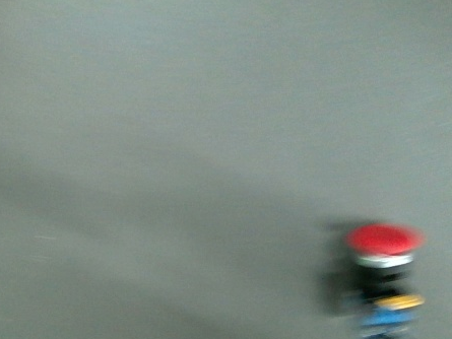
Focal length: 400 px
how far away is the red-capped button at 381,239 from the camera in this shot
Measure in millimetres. Roughly 262 mm.
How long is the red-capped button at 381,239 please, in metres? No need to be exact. Roughly 0.05 m.
